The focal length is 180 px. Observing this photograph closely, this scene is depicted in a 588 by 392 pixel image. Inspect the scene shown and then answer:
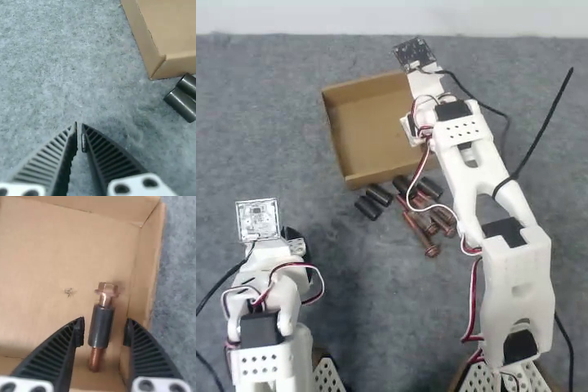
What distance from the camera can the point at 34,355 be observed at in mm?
89

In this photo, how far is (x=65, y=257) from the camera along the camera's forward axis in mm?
200

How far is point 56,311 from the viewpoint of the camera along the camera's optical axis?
194 mm

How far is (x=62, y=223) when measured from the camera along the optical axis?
20.3cm

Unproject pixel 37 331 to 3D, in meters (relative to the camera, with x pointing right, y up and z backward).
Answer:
(-0.062, -0.038, -0.190)

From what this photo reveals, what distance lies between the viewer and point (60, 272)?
0.650ft

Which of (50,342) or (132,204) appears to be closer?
(50,342)

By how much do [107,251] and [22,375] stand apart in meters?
0.156

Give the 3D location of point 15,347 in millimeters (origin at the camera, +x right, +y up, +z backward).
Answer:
(-83, -54, -187)

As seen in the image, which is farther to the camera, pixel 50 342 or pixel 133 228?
pixel 133 228

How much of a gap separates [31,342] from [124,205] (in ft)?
0.552

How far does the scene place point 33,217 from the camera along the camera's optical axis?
20.1cm

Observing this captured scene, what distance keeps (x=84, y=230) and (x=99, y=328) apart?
0.108m

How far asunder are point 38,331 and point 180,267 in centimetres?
18.3

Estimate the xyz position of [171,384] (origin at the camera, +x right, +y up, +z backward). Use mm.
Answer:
(30, -37, -76)

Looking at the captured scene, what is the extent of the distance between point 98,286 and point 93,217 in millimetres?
79

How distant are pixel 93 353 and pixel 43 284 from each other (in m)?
0.088

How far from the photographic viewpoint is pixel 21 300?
192 millimetres

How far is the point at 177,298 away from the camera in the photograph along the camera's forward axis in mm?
230

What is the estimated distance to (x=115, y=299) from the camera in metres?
0.202

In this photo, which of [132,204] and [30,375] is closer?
[30,375]
